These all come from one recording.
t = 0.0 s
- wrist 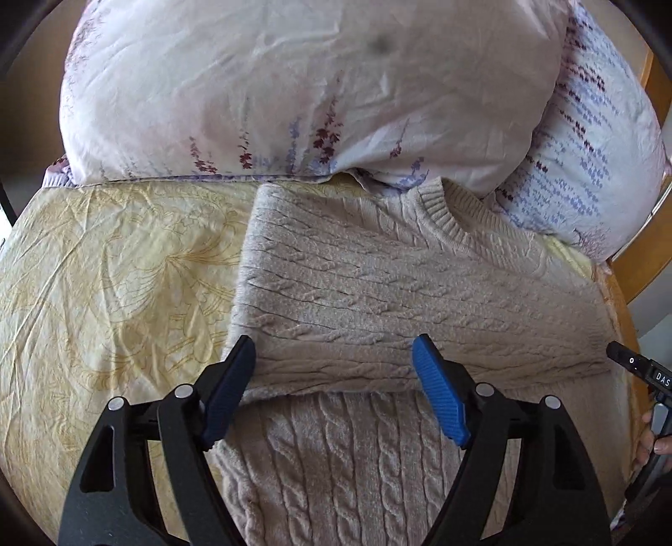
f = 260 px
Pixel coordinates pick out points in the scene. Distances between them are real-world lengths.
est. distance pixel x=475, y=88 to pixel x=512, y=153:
10.2 centimeters
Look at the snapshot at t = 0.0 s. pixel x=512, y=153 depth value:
20.2 centimeters
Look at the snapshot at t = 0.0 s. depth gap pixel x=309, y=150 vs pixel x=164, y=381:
7.4 centimeters
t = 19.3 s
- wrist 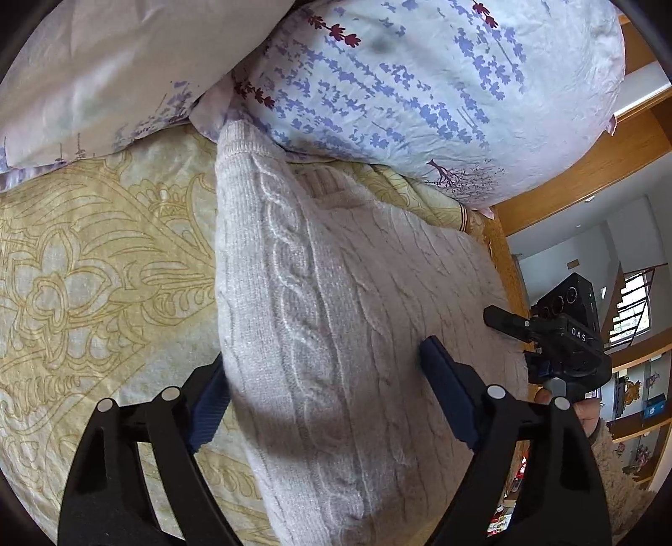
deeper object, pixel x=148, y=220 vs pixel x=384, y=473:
Pixel x=148, y=220
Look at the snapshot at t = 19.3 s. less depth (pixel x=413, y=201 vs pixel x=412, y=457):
Pixel x=412, y=457
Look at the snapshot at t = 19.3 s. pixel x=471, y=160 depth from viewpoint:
19.4 centimeters
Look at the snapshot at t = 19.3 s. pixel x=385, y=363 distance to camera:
10.1 centimeters
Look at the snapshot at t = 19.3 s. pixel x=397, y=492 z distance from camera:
7.6 centimeters
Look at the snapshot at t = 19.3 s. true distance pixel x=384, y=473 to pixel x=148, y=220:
15.9 centimeters
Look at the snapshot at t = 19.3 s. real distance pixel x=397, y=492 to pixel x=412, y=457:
1.9 centimeters
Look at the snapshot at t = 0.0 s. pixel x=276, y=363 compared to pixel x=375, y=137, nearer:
Pixel x=276, y=363
